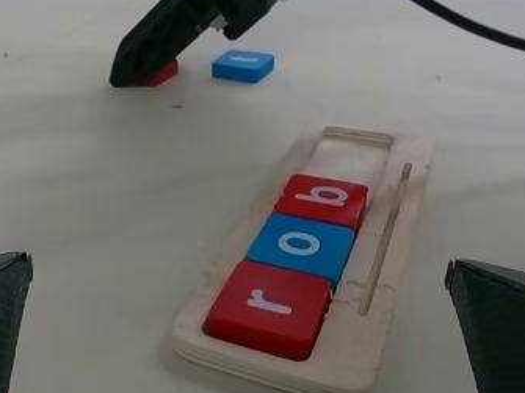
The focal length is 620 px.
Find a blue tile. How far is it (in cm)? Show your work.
Position in the image: (240, 64)
Opposite edges: (212, 67), (273, 67)
Apparent size = 273 − 212 = 61 px
True size ≈ 4.2 cm
Depth = focal length × true size / apparent size = 620 × 4.2 / 61 = 42.7 cm
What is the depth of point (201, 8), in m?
0.351
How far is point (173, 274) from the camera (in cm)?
24.4
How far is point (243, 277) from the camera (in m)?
0.220
